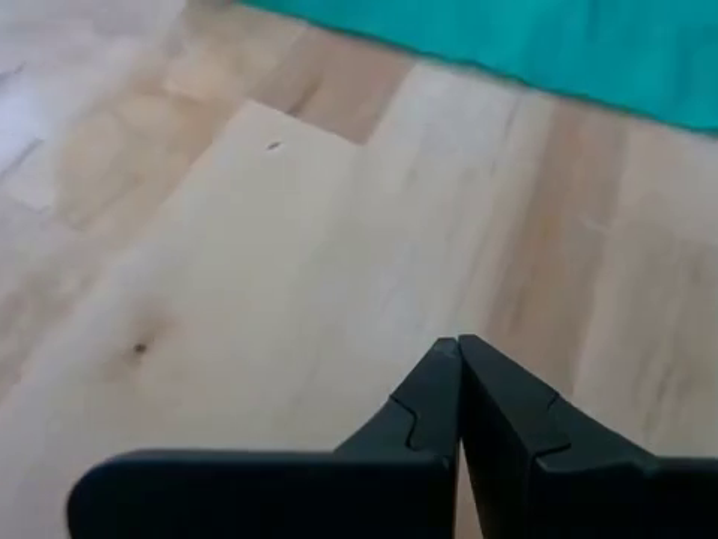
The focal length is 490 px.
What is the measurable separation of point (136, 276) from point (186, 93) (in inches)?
2.80

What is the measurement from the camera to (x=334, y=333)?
0.14 m

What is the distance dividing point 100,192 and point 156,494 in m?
0.14

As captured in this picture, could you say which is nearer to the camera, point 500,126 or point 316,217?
point 316,217

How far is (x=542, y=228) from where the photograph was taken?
159mm

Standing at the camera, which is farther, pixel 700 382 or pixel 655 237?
pixel 655 237

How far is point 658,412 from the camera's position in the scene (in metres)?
0.13

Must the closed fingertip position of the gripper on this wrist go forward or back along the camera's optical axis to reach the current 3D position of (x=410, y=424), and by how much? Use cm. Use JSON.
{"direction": "back", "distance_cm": 4.3}

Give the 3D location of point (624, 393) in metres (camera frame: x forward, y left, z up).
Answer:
(0.134, -0.078, -0.036)

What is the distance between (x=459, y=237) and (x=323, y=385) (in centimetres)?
6.4

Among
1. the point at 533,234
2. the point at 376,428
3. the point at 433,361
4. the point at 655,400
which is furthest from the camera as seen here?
the point at 533,234

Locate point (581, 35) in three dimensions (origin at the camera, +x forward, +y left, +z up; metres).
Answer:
(0.204, -0.098, 0.103)

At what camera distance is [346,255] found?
0.15m

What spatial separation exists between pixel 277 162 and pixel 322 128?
0.02 m

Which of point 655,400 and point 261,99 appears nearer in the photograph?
point 655,400

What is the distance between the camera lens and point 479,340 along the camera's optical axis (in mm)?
100

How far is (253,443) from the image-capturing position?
0.12 m

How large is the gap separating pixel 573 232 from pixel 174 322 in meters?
0.13

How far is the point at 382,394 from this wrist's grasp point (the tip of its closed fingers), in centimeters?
3.1

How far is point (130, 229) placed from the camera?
15.0 cm

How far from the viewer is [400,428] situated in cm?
6.3

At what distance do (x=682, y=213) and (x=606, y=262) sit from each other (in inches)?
1.63

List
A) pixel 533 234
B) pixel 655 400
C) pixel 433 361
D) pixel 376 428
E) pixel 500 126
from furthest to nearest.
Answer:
pixel 500 126 > pixel 533 234 > pixel 655 400 > pixel 433 361 > pixel 376 428

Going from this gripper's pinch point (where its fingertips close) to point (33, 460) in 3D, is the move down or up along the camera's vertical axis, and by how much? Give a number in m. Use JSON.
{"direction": "down", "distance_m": 0.025}

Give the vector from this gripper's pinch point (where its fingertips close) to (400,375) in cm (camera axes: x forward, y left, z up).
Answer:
(2.6, 0.9, -0.9)

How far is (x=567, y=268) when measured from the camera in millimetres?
152

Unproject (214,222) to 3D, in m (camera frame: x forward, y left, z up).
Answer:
(0.152, 0.043, 0.014)
